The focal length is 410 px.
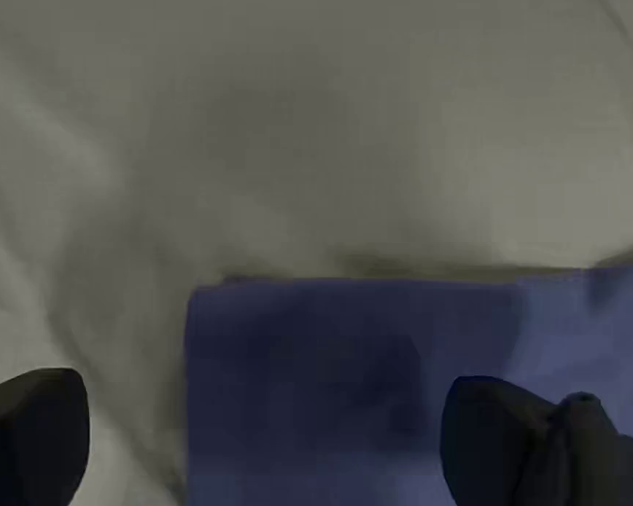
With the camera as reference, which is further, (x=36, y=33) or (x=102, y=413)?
(x=36, y=33)

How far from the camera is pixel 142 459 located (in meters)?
0.110

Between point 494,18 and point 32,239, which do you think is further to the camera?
point 494,18

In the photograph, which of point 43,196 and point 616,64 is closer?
point 43,196

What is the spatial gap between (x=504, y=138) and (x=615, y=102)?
70 mm

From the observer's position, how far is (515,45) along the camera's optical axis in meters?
0.149

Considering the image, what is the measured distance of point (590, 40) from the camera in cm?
15.4

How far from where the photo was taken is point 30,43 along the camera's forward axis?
0.139 m

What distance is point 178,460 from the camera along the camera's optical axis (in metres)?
0.112

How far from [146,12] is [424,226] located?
5.56 inches

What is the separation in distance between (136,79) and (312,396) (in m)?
0.128

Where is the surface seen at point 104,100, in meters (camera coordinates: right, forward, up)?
(-0.079, 0.134, 0.056)

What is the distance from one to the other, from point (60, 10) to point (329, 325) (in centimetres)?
18.1

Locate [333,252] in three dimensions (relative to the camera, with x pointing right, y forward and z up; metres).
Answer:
(0.005, 0.126, 0.000)

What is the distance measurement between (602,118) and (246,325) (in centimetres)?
16.3

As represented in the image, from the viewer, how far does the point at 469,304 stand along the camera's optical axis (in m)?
0.123

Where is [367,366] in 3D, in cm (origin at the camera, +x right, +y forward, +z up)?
(1.5, 11.9, -3.3)

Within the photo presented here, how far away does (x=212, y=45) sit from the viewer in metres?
0.141

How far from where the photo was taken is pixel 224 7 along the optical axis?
145 millimetres

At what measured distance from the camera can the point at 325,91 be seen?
0.138m

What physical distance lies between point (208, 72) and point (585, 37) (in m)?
0.176
